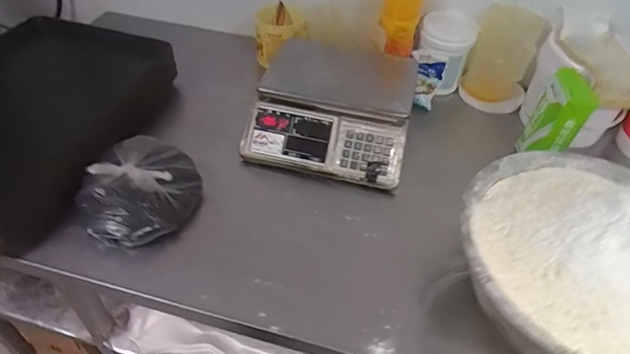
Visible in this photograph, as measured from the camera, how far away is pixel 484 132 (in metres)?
1.135

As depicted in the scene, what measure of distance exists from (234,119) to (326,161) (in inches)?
10.09

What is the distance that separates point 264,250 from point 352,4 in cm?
66.3

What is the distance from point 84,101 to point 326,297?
0.883 metres

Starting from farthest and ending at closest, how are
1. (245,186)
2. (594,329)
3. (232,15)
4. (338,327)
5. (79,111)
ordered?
(232,15)
(79,111)
(245,186)
(338,327)
(594,329)

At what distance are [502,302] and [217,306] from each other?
422 mm

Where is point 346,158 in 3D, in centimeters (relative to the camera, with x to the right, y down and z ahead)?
(6.3, -3.8, 90.7)

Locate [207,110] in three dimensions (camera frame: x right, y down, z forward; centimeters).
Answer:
(-25.6, -15.9, 106.3)

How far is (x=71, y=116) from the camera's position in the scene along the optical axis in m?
1.223

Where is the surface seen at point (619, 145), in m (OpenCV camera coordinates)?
(0.711, -0.074, 1.046)

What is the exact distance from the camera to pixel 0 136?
1269 millimetres

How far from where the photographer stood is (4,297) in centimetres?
103.1

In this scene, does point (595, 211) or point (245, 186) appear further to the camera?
point (245, 186)

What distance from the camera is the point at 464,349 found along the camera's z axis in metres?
0.704

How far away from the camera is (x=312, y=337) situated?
68.5cm

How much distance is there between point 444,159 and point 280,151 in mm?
383

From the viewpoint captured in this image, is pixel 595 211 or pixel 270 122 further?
pixel 270 122

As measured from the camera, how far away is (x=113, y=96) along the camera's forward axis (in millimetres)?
1171

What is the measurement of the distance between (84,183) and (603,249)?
0.802 metres

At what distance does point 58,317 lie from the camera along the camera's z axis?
3.298 feet

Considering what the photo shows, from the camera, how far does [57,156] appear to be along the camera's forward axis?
1.357m

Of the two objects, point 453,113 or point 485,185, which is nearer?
point 485,185

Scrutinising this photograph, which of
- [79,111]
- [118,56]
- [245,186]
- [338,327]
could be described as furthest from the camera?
[79,111]
